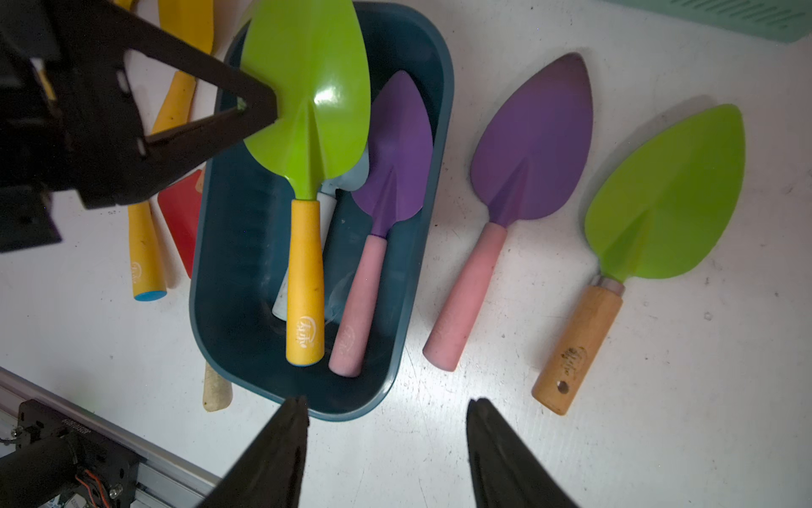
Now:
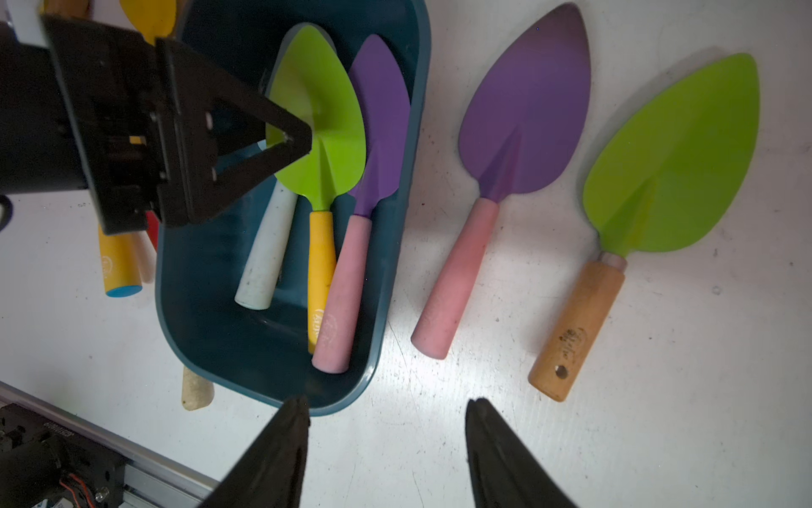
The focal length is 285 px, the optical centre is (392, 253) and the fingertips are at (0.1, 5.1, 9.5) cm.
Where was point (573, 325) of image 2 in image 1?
[574, 343]
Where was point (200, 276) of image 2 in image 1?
[227, 284]
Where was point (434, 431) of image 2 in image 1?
[440, 440]
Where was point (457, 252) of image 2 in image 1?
[467, 272]
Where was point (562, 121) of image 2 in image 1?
[567, 156]
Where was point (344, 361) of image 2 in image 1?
[357, 366]
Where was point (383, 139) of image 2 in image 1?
[403, 165]
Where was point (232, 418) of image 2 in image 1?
[246, 420]
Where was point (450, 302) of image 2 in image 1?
[460, 318]
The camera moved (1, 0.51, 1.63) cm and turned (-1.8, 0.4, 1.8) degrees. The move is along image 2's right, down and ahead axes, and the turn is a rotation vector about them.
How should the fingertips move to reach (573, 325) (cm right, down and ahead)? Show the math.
In image 1: (574, 343)
Lens distortion: small
With the camera's turn undone = (574, 343) rotated by (1.8, -0.4, -1.8) degrees = (572, 327)
Disparity in y = 327 - 325 = 2 px, too small to triangulate
Depth by eye: about 17.0 cm
Right of the camera: about 10.8 cm
Down from the camera: about 4.0 cm
From the fingertips = (right, down, depth) - fingertips = (10.8, 4.0, 17.0) - (0.1, 5.1, 9.5) = (10.7, -1.1, 7.5) cm
If I closed now, would that point be between the fingertips? no
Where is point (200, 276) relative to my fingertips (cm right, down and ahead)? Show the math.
In image 1: (227, 284)
Lens distortion: small
With the camera's turn undone = (227, 284) rotated by (1.8, -0.4, -1.8) degrees = (226, 280)
Disparity in x = 226 - 200 = 26 px
Pixels from centre = 226 - 392 = -166 px
Depth = (focal length * move right - pixels from centre * move ahead) / disparity = (285 * 1 - (-166) * 1.63) / 26 = (285 - (-270.58)) / 26 = 555.58 / 26 = 21.4 cm
Right of the camera: about -14.5 cm
Down from the camera: about 1.6 cm
From the fingertips = (right, down, depth) - fingertips = (-14.5, 1.6, 21.4) - (0.1, 5.1, 9.5) = (-14.6, -3.5, 11.9) cm
If I closed now, would that point be between the fingertips? no
